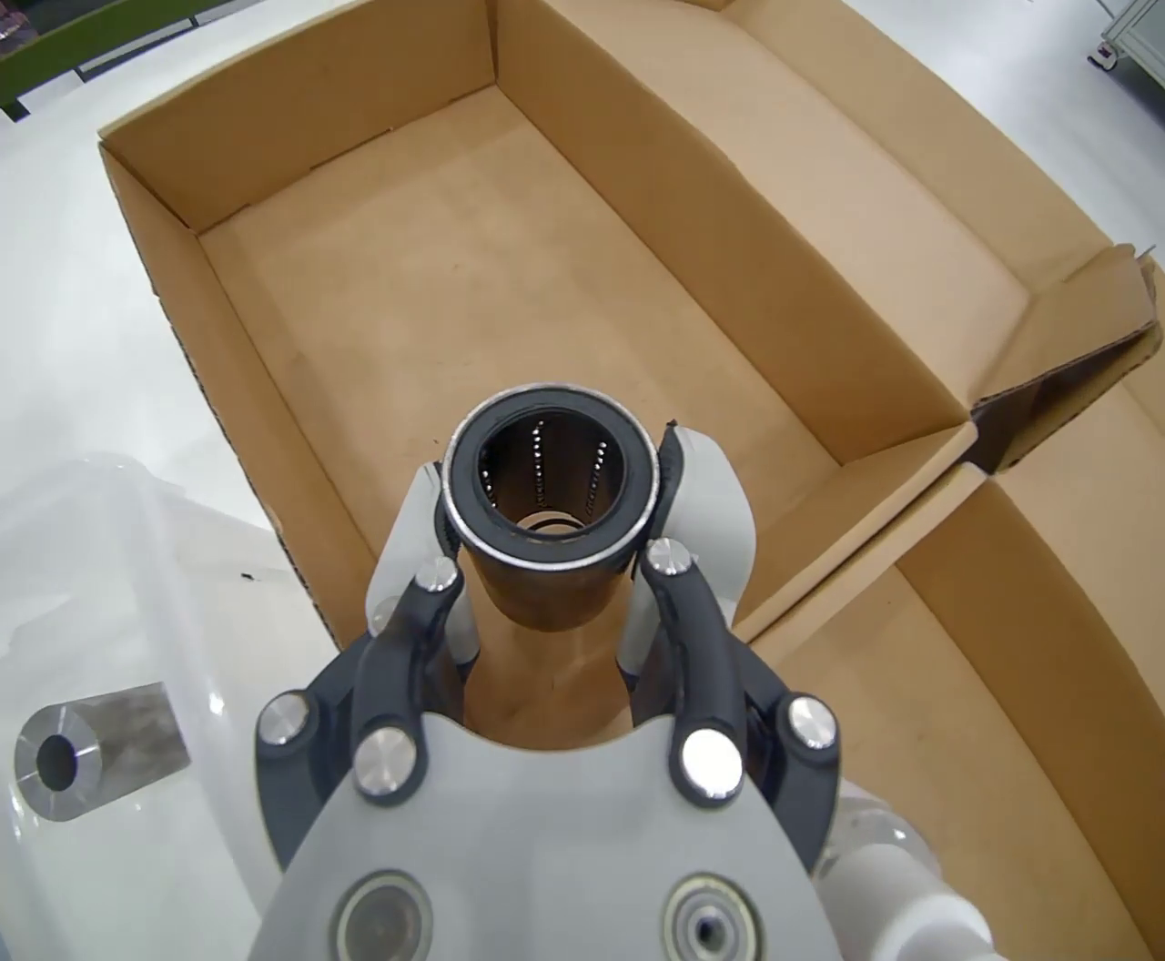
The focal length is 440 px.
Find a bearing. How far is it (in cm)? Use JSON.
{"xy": [551, 558], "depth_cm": 9.6}
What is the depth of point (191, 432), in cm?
20.9
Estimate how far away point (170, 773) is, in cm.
16.1
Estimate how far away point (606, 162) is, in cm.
21.9
